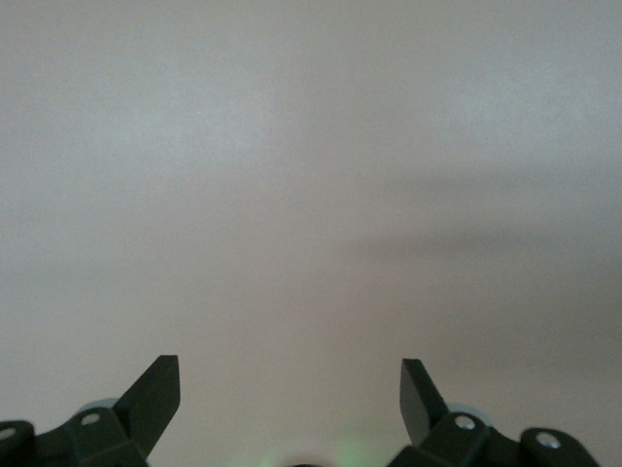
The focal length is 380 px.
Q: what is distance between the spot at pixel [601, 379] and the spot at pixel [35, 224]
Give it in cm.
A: approximately 97.5 cm
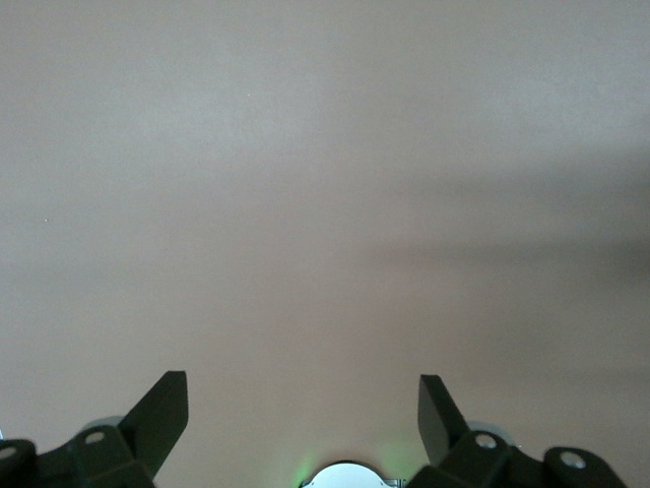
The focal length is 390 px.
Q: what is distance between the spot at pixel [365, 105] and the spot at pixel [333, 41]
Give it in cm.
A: approximately 9.6 cm
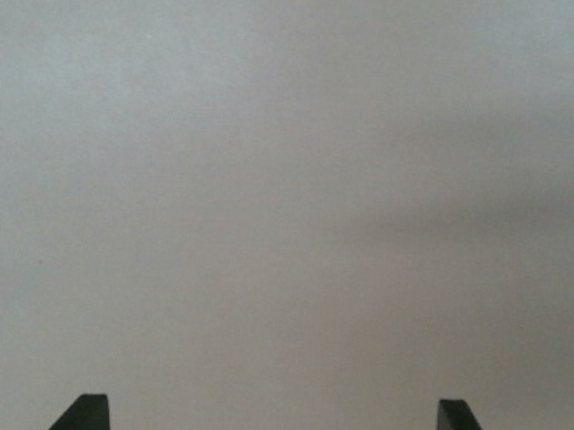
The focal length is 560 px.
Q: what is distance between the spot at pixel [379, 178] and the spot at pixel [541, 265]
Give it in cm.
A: approximately 20.3 cm
